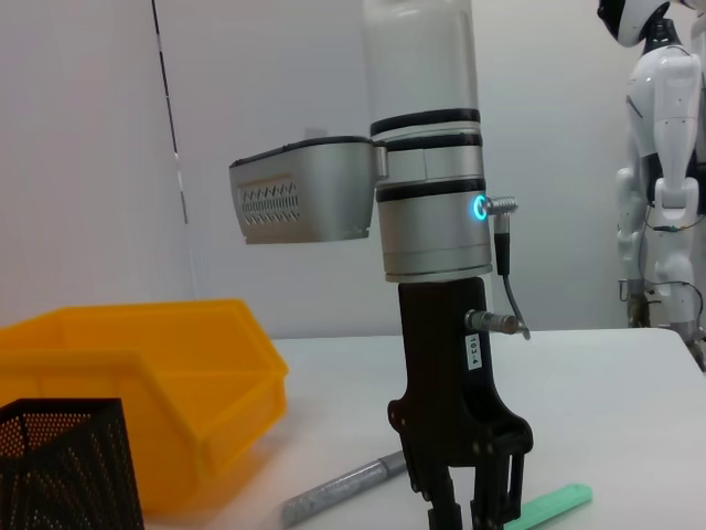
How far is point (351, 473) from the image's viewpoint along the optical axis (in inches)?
17.79

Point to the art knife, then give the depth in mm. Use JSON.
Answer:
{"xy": [552, 507], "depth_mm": 392}

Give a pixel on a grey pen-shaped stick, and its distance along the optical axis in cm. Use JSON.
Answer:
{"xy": [343, 490], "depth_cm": 43.9}

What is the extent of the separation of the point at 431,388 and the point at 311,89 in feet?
1.932

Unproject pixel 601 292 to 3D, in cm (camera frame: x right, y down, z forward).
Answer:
(89.7, 8.6, 237.1)

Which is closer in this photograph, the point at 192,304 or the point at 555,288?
the point at 192,304

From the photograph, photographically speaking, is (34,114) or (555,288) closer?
(34,114)

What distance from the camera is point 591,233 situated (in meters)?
2.353

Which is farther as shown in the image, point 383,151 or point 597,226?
point 597,226

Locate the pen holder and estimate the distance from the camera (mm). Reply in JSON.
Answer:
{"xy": [66, 465], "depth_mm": 317}

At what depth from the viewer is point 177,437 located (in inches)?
16.60

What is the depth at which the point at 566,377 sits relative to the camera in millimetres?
624

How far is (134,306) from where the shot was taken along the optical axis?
566 mm

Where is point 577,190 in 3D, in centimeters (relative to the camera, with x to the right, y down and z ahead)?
(80.4, -26.8, 234.5)

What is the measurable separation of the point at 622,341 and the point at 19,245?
605mm

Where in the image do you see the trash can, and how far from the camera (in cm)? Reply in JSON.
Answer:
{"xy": [167, 366], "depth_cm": 56.2}

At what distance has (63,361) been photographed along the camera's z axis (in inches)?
17.29

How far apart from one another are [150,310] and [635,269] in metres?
1.944

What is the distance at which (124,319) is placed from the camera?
568 mm

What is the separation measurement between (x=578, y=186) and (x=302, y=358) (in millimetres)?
1823

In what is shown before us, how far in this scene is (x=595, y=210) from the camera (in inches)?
92.11
